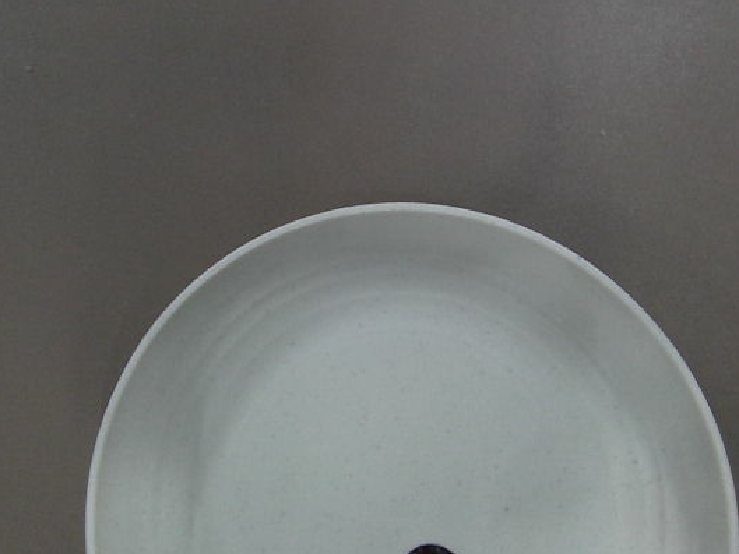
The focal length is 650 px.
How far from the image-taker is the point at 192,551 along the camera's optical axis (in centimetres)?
21.2

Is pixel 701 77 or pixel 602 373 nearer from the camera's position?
pixel 602 373

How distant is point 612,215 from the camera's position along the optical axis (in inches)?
9.17

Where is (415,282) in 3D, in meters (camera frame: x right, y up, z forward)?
(0.016, -0.002, 0.222)

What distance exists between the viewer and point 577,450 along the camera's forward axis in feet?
0.697

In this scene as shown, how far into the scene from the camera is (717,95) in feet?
0.777

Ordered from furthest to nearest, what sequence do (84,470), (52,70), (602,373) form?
1. (52,70)
2. (84,470)
3. (602,373)

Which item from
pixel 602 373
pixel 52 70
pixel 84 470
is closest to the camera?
pixel 602 373

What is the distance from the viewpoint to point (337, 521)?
217mm

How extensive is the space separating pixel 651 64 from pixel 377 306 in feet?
0.439

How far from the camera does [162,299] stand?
242mm

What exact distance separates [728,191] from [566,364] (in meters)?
0.087

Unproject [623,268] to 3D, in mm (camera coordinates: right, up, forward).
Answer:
(89, 3, 230)

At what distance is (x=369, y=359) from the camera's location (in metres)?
0.225

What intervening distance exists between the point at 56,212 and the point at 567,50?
0.671 feet

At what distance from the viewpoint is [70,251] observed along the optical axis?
0.248 meters

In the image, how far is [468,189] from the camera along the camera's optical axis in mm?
239

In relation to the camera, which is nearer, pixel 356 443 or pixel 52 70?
pixel 356 443

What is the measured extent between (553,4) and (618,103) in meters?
0.045

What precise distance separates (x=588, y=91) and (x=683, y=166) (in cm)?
4.3

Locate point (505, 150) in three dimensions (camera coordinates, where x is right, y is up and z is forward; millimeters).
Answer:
(50, 47, 240)

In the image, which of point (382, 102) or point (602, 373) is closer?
point (602, 373)

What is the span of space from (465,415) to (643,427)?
0.182 ft
